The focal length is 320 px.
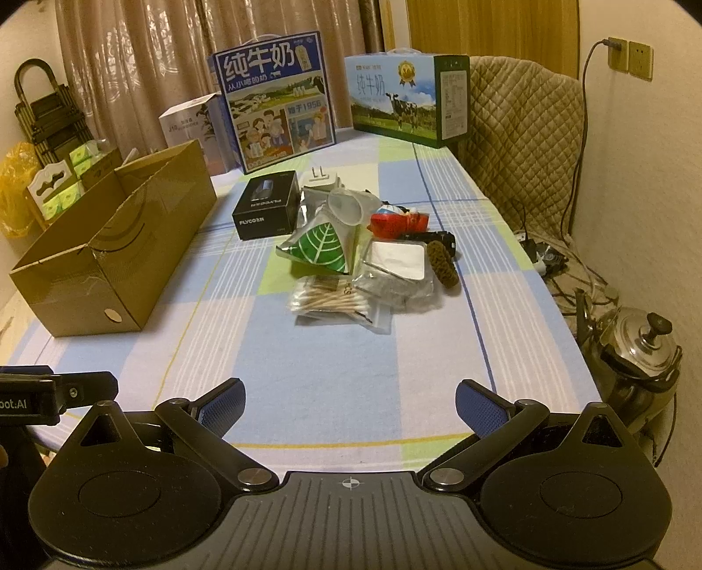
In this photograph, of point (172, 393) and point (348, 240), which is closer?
point (172, 393)

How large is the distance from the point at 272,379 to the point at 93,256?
0.227 meters

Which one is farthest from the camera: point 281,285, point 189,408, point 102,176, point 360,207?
point 102,176

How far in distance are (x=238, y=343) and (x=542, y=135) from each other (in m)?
0.882

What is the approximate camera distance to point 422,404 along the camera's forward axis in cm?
24.8

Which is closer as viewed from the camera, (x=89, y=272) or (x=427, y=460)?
(x=427, y=460)

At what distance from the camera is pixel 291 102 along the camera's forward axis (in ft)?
1.890

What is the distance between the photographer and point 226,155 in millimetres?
643

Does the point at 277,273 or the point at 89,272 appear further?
the point at 277,273

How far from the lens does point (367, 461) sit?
0.220m

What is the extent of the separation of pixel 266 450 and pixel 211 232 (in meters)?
0.370

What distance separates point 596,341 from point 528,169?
54.1 cm

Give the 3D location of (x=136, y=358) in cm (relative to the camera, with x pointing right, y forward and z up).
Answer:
(-24.0, 31.1, -6.4)

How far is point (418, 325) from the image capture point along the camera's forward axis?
0.999 ft

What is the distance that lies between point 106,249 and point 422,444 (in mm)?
358

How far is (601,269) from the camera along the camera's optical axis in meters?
0.724

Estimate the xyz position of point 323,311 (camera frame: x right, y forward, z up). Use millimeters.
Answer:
(-25, 325, -9)

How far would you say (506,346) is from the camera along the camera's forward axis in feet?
0.899

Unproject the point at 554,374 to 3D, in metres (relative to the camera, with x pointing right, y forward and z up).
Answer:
(0.183, 0.245, -0.064)

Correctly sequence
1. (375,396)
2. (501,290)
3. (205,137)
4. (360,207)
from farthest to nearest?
(205,137), (360,207), (501,290), (375,396)

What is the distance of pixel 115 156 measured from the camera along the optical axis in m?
1.112

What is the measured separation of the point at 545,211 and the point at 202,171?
906 millimetres

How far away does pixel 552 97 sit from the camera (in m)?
0.609
